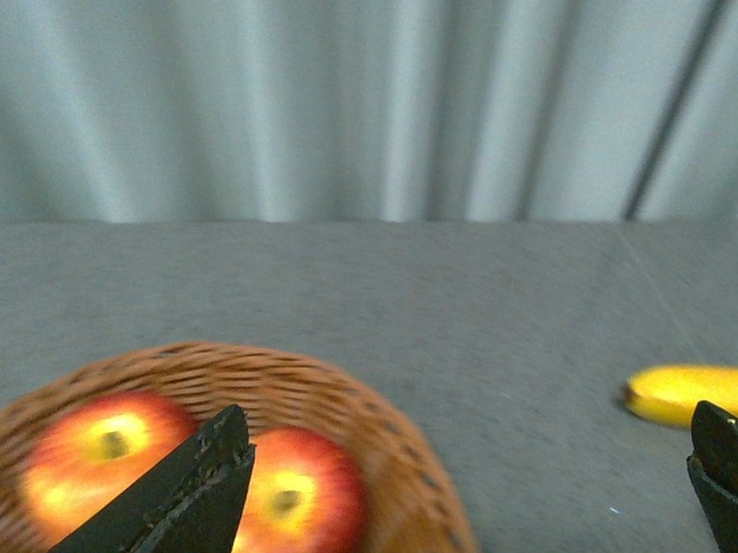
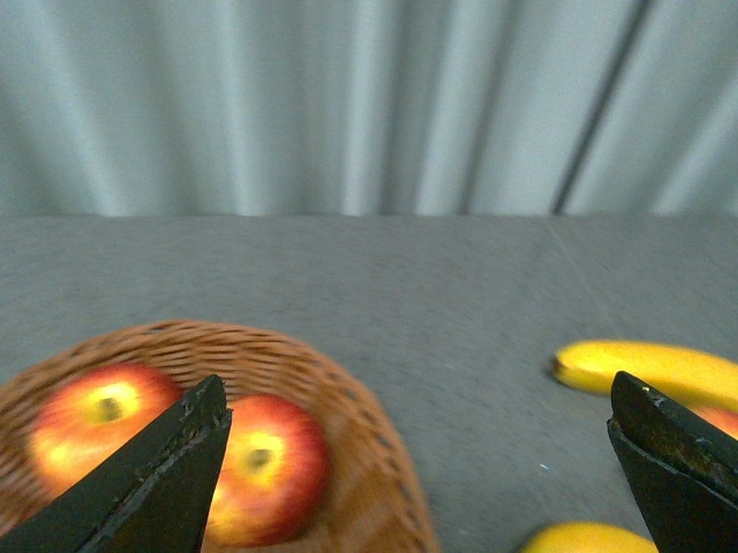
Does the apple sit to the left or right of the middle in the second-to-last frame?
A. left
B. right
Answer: A
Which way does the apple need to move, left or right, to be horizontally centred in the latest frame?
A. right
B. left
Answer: A
